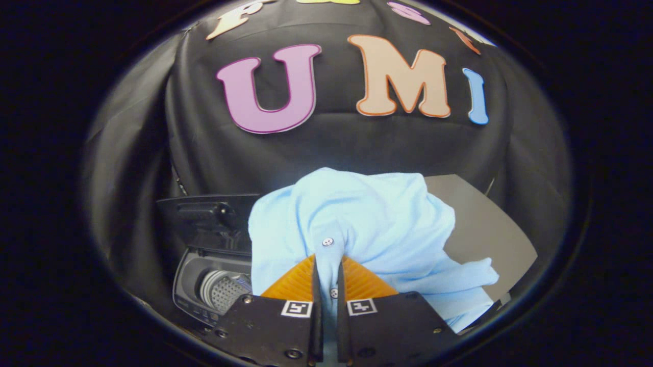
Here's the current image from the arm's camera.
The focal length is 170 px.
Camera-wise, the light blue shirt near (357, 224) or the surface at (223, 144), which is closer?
Looks like the light blue shirt near (357, 224).
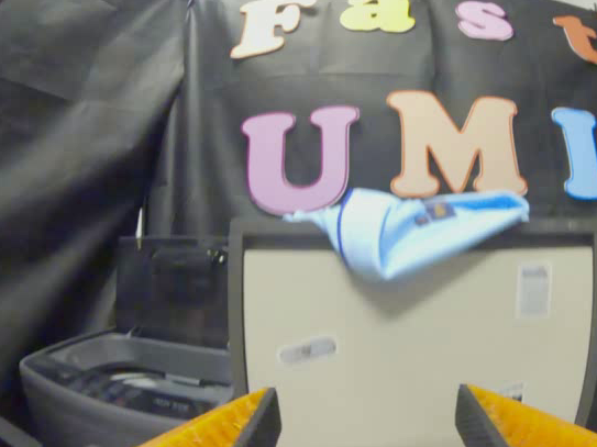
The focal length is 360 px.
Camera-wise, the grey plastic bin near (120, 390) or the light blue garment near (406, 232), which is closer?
Looks like the light blue garment.
